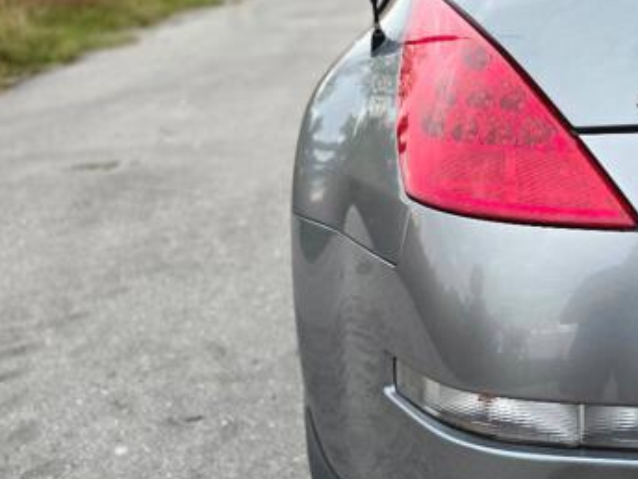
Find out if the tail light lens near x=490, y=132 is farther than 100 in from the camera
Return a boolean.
false

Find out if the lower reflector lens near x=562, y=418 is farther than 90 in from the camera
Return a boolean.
false

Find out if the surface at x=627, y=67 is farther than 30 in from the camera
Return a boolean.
true

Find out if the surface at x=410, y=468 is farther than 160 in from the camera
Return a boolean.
false

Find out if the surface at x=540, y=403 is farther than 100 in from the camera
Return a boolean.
false

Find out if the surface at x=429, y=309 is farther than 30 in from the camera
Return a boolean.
true

